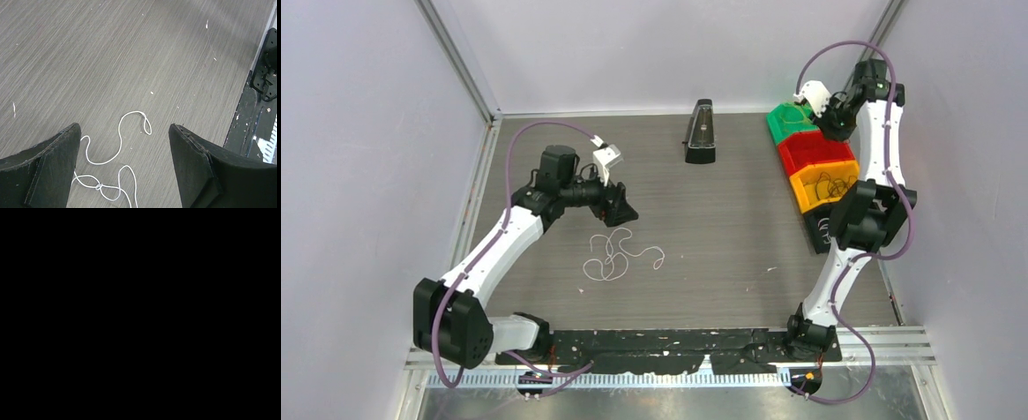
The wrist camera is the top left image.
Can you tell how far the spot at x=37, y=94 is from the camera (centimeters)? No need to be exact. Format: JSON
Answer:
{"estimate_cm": 30}
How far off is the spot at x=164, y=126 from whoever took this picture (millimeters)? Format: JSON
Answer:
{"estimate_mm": 367}
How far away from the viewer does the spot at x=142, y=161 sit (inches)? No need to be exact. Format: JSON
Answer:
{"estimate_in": 13}
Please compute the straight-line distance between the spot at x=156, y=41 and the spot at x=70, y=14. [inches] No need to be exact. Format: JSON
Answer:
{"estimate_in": 7}
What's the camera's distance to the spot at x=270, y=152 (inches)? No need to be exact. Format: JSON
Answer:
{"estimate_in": 17}
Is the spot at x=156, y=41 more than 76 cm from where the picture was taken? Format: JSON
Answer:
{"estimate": false}
